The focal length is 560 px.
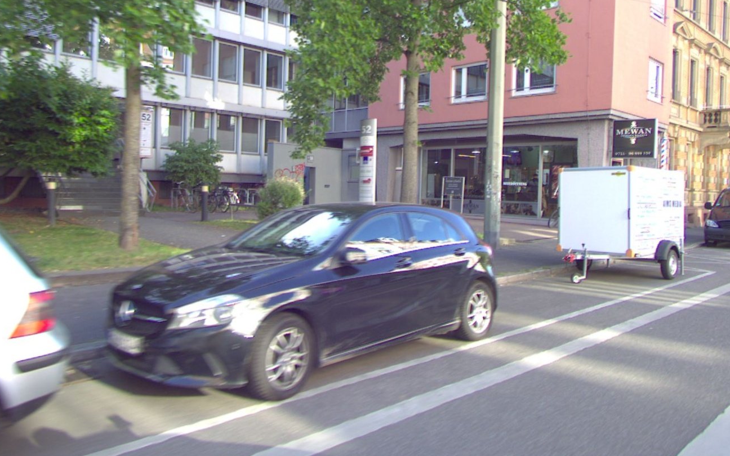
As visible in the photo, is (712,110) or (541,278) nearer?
(541,278)

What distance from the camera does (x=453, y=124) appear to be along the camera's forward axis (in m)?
23.7

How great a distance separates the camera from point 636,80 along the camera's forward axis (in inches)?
809

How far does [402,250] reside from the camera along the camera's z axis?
5.28 meters

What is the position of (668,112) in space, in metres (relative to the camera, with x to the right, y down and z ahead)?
(11.78, -4.39, 23.17)

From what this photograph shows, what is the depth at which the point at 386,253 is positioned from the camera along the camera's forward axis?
5.00 m

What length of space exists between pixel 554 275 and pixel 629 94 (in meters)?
11.7

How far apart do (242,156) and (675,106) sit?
19074mm

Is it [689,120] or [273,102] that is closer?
[689,120]

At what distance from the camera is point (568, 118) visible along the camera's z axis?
20.7 m

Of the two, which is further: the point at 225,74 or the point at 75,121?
the point at 225,74

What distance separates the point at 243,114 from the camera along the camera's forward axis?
1052 inches

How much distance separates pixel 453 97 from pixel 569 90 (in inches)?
190

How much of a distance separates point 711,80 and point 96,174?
28.1 metres

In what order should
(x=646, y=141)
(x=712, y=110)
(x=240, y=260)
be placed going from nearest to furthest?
1. (x=240, y=260)
2. (x=646, y=141)
3. (x=712, y=110)

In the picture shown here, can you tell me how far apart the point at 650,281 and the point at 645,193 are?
1515 mm

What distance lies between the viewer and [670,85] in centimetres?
2306

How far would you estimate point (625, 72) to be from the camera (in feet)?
64.9

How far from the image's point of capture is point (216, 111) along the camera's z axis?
1012 inches

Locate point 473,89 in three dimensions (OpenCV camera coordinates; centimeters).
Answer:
(493, -618, 2627)

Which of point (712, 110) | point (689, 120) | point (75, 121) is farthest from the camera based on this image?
point (712, 110)

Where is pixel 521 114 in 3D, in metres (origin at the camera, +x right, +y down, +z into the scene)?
(5.80, -4.12, 21.61)

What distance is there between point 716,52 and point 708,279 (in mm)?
21968
